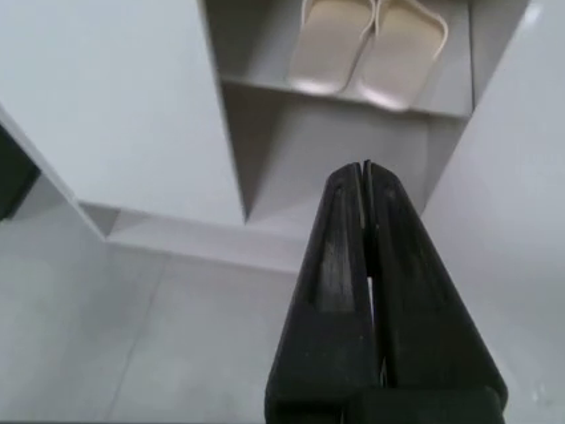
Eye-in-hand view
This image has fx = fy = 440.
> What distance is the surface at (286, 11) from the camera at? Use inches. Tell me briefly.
Close to 20.8 inches.
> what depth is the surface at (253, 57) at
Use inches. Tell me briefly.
The camera is 19.8 inches from the surface at (253, 57).
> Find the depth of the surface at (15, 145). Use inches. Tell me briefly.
Maybe 33.4 inches.
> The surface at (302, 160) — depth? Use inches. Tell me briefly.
Looks like 28.1 inches.
